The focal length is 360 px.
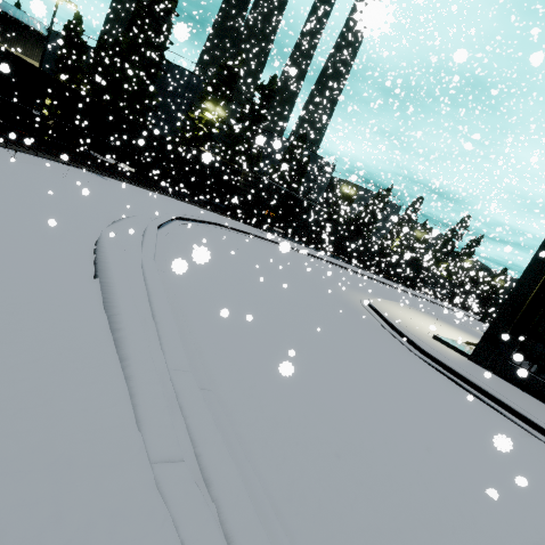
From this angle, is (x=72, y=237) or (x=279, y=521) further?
(x=72, y=237)

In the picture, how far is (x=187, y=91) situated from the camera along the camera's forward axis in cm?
4516

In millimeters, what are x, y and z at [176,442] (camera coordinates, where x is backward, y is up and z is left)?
(-3220, -1568, 890)

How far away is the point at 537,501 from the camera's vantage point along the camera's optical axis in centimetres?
640

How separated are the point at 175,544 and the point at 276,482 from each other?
1643 mm

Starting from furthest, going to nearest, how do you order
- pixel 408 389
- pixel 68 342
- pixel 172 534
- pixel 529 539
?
pixel 408 389
pixel 529 539
pixel 68 342
pixel 172 534

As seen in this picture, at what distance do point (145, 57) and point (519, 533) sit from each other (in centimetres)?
4621

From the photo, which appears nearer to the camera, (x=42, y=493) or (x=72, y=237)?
(x=42, y=493)

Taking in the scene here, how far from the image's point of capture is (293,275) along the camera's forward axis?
19397 millimetres

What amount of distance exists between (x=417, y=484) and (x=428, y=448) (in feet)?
4.68

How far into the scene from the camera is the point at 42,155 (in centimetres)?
1942

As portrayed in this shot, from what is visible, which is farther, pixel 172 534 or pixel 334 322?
pixel 334 322

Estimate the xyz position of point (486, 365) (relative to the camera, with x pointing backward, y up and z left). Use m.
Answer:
(-15.78, -3.90, -8.83)

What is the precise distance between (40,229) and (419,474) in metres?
8.10

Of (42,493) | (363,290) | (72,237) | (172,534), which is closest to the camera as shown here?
(42,493)

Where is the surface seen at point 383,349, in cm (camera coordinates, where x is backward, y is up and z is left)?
(-1212, -253, -358)

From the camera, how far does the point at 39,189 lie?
1065cm

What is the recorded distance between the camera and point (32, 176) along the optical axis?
12188mm

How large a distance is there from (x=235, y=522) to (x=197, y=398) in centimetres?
155

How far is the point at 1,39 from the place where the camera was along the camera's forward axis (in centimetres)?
2810

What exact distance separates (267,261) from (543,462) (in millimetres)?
13959

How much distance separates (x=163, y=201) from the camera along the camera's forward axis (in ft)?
77.3

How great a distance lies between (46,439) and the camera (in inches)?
103
